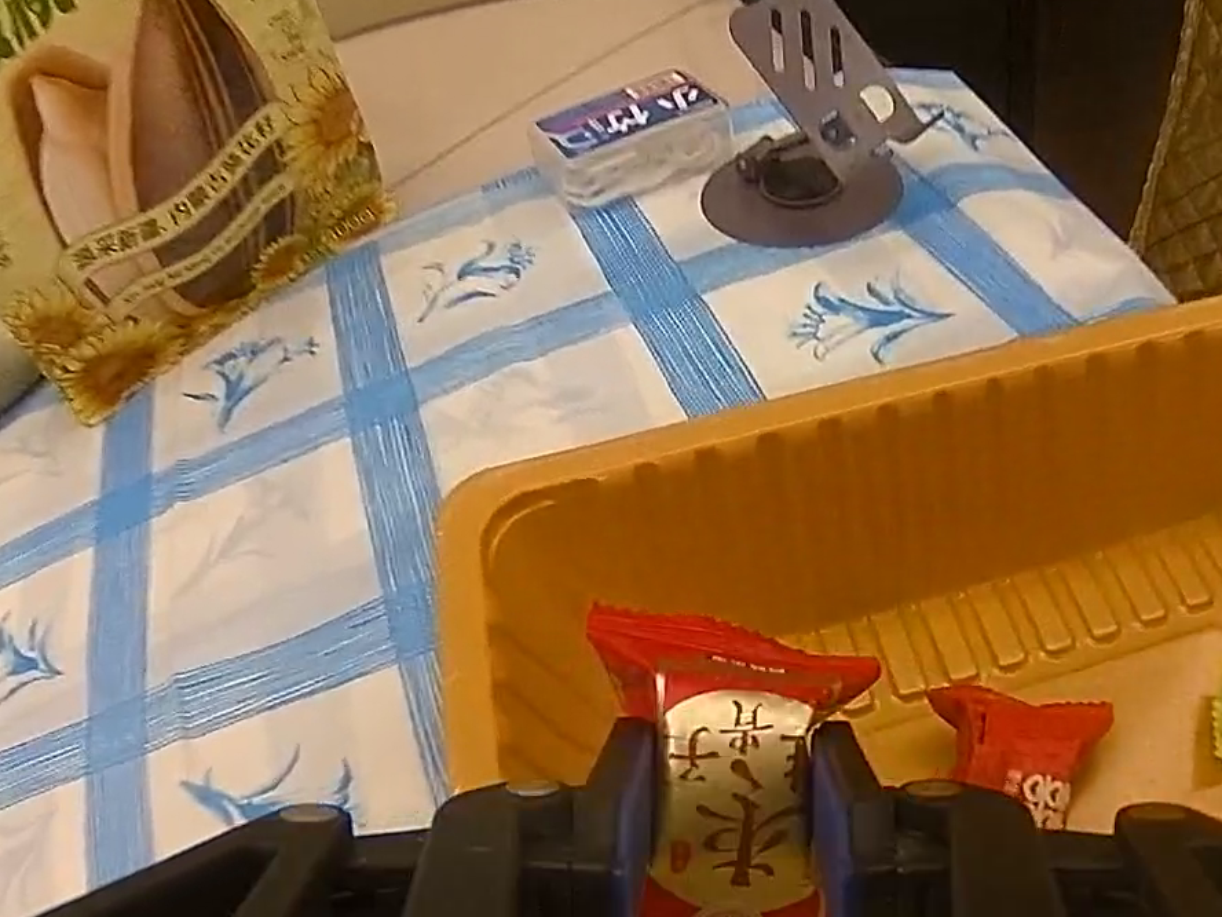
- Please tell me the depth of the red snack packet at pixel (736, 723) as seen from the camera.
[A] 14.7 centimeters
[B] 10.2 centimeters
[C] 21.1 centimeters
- [A]
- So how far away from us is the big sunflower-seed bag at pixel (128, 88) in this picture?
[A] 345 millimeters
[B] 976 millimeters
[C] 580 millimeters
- [A]
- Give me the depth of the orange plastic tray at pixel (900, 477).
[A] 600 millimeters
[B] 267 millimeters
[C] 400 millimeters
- [B]
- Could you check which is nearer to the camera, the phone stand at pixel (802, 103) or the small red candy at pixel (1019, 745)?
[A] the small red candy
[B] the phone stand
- [A]
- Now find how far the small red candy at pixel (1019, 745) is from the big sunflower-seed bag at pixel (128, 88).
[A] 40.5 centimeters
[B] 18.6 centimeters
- [A]
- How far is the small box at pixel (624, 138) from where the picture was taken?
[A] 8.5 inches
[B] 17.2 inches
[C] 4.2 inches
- [B]
